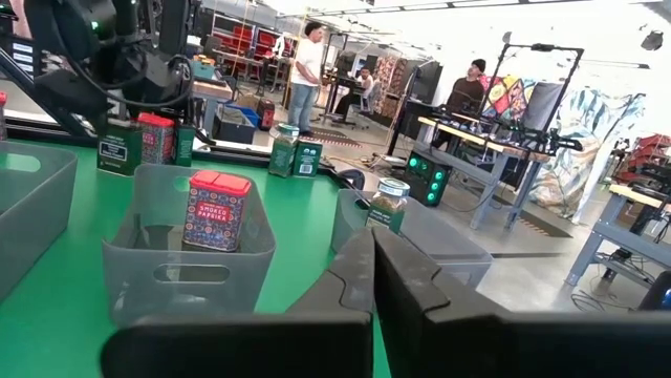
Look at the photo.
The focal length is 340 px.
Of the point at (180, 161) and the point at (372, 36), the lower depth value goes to the point at (180, 161).
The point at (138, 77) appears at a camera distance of 17.8 inches.
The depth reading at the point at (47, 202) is 12.8 inches.
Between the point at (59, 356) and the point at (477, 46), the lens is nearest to the point at (59, 356).
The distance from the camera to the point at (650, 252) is 80.3 inches.
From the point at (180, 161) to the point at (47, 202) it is 13.4 inches.
